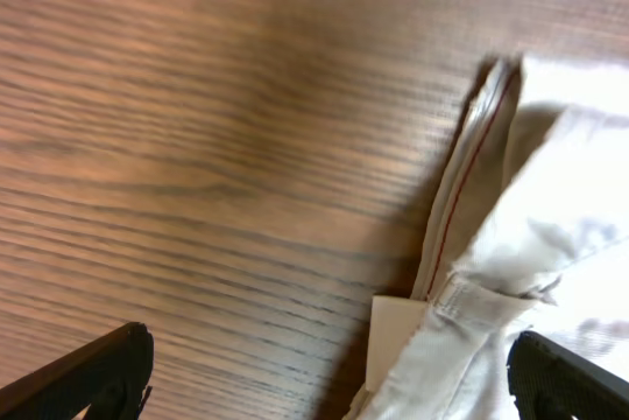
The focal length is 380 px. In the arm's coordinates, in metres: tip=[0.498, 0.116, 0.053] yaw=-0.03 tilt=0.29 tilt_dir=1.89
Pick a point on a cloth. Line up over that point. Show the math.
Cloth: pixel (626, 264)
Spot straight below the gripper: (346, 271)
Error right in the picture ≈ 0.103 m
Error up in the picture ≈ 0.007 m
Picture right, in the arm's axes = (cos(yaw), sin(yaw)) = (cos(-0.03), sin(-0.03)) = (1.000, -0.030)
Picture up, in the arm's axes = (-sin(yaw), cos(yaw)) = (0.030, 1.000)
Move = error right × picture right + error up × picture up = 0.103 × (1.000, -0.030) + 0.007 × (0.030, 1.000) = (0.103, 0.004) m
New position = tip + move = (0.498, 0.116) + (0.103, 0.004) = (0.601, 0.120) m
Distance to move = √(0.103² + 0.004²) = 0.103 m
Lined up before moving (within 0.02 m)? 0.103 ≥ 0.02, so no
